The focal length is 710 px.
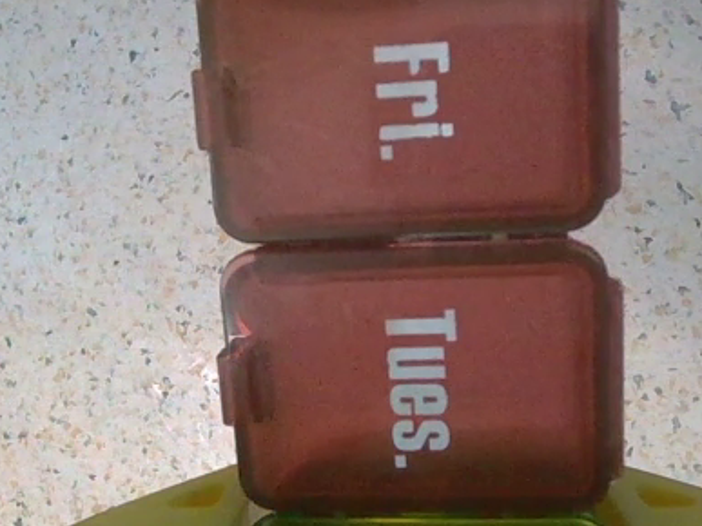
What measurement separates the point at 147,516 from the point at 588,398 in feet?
0.158

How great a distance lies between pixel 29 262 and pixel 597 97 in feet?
0.834

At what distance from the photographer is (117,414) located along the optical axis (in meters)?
0.256

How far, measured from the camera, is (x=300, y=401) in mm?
73

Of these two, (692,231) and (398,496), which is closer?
(398,496)

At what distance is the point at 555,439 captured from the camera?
0.223 ft

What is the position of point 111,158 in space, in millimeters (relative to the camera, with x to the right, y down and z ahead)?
(-85, -38, 263)

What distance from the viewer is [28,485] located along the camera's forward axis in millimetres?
268

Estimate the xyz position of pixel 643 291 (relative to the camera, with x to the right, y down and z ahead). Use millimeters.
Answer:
(81, 8, 191)

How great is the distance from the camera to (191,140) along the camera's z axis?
0.822 ft

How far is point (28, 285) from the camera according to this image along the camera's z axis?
0.274m

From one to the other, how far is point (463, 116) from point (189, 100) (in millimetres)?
203

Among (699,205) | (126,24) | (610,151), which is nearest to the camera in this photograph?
(610,151)

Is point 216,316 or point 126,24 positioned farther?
point 126,24

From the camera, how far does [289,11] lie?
0.068 meters

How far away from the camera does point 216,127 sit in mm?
71

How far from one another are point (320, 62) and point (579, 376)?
3.9 cm

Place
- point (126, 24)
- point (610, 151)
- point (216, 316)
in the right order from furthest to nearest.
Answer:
point (126, 24)
point (216, 316)
point (610, 151)

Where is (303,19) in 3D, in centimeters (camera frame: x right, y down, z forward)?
(-0.4, -2.3, 6.7)

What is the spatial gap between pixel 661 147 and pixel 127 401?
192 millimetres

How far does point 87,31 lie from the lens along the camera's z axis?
271mm

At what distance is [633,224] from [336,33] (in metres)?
0.150

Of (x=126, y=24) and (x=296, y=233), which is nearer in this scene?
(x=296, y=233)
